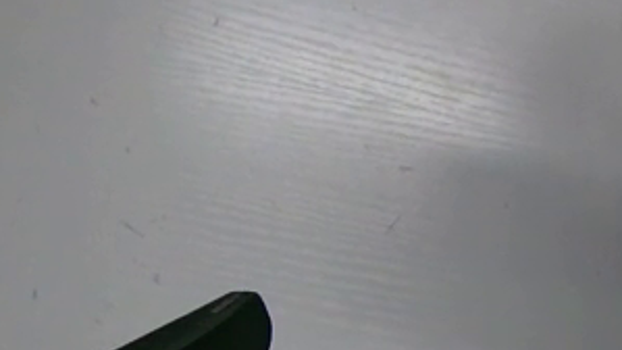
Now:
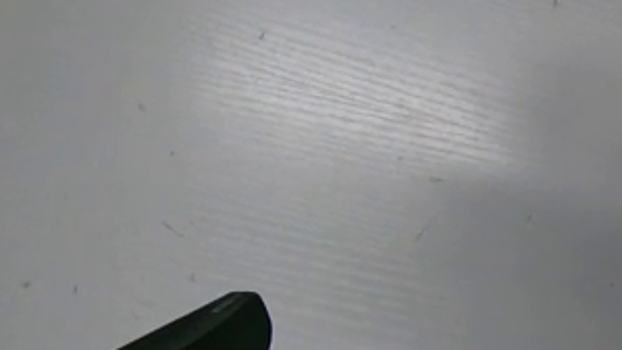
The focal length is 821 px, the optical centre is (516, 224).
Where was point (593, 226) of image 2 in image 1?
[573, 211]
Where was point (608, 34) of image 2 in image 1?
[582, 8]
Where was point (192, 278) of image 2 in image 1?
[156, 278]
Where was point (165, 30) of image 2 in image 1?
[115, 19]
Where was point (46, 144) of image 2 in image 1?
out of view
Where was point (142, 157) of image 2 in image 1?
[98, 154]
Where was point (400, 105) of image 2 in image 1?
[365, 90]
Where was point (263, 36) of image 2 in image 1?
[218, 22]
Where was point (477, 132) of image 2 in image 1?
[447, 116]
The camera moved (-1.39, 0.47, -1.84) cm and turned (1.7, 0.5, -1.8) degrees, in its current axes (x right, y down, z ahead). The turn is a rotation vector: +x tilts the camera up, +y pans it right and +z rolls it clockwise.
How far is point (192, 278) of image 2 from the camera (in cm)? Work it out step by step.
Same point in image 1: (156, 278)
Lens distortion: small
With the camera's turn undone = (156, 278) rotated by (-1.7, -0.5, 1.8) degrees = (145, 291)
Disparity in x = 145 - 192 = -47 px
Pixels from centre = 145 - 516 = -371 px
Depth = (focal length * move right - pixels from centre * move ahead) / disparity = (821 * (-1.39) - (-371) * (-1.84)) / (-47) = (-1141.19 - 682.64) / (-47) = -1823.83 / (-47) = 38.8 cm
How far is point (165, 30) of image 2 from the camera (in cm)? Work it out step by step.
Same point in image 1: (115, 19)
Lens distortion: small
With the camera's turn undone = (115, 19) rotated by (-1.7, -0.5, 1.8) degrees = (115, 31)
Disparity in x = 115 - 165 = -50 px
Pixels from centre = 115 - 516 = -401 px
Depth = (focal length * move right - pixels from centre * move ahead) / disparity = (821 * (-1.39) - (-401) * (-1.84)) / (-50) = (-1141.19 - 737.84) / (-50) = -1879.03 / (-50) = 37.6 cm
